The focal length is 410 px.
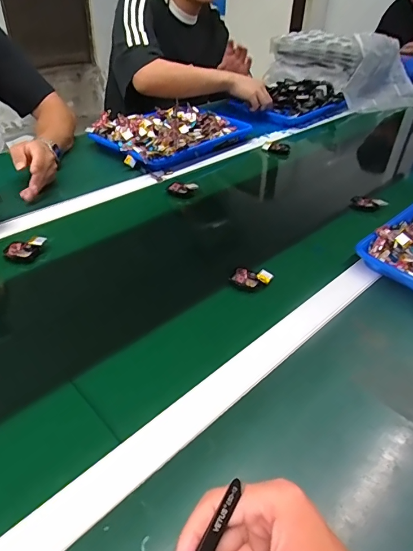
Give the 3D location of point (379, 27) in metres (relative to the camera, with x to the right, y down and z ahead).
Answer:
(0.783, -1.123, 1.840)

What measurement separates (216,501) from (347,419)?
20.1 centimetres

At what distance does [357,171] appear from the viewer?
1998 mm

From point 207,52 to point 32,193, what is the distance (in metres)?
0.874

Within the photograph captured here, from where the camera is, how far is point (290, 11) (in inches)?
79.62

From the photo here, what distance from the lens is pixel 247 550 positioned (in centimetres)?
26.3

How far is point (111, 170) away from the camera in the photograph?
0.871 m

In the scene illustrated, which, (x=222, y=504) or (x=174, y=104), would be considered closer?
(x=222, y=504)

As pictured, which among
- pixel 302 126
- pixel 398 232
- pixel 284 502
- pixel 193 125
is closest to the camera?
pixel 284 502

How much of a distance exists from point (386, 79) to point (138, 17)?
813 mm

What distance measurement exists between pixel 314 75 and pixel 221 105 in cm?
33.4

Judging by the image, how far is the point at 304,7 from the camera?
80.82 inches

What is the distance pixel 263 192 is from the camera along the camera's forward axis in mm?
2634

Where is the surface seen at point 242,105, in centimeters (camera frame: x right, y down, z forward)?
(9.9, -46.7, 111.9)

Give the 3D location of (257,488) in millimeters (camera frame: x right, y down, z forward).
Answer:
(33, 137, 262)

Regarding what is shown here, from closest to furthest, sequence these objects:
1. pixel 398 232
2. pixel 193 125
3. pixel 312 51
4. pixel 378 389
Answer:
pixel 378 389, pixel 398 232, pixel 193 125, pixel 312 51

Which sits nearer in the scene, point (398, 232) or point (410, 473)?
point (410, 473)

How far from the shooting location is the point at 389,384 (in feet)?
1.431

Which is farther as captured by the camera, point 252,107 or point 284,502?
point 252,107

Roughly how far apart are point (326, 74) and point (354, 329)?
42.52 inches

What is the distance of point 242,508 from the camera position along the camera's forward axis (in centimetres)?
25.7

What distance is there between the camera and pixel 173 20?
1174 millimetres

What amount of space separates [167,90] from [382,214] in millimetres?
608
